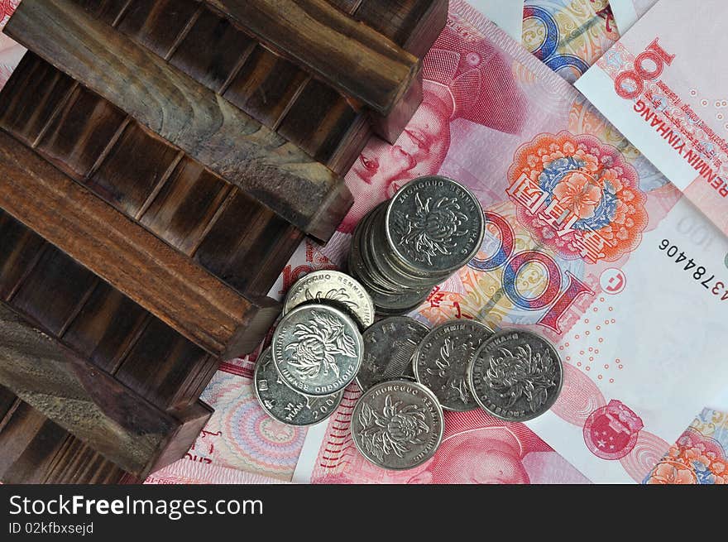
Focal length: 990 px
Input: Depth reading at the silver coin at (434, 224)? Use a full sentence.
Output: The distance from the camera to the silver coin at (434, 224) is 24.9 cm.
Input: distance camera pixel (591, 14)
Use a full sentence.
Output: In camera coordinates, pixel (591, 14) has a depth of 27.1 cm.
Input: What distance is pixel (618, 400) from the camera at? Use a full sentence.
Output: The picture puts pixel (618, 400) at a depth of 27.4 cm.
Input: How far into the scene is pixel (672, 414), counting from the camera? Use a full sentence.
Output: Seen from the camera, pixel (672, 414) lies at a depth of 27.5 cm.
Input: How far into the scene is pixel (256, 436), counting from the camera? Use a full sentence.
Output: The estimated depth of pixel (256, 436) from the camera is 27.0 cm.
